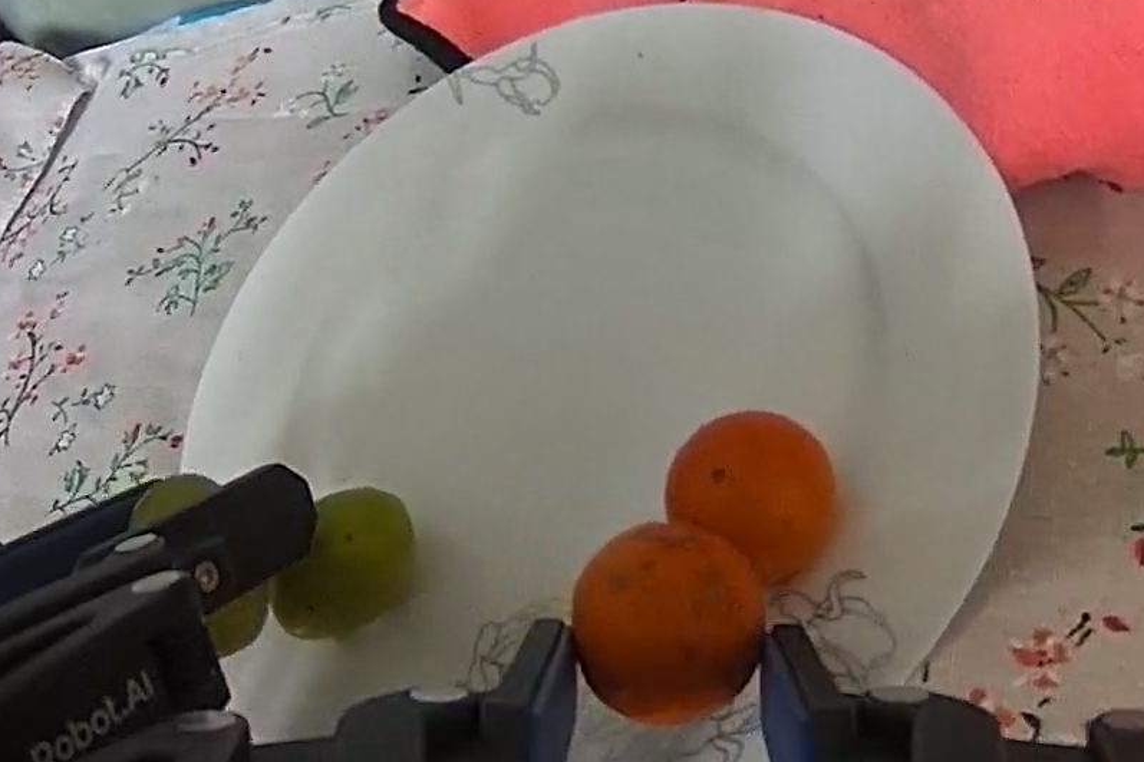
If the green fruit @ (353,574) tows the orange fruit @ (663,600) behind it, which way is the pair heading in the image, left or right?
left
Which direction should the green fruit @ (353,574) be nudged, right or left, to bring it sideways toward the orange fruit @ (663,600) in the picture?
right
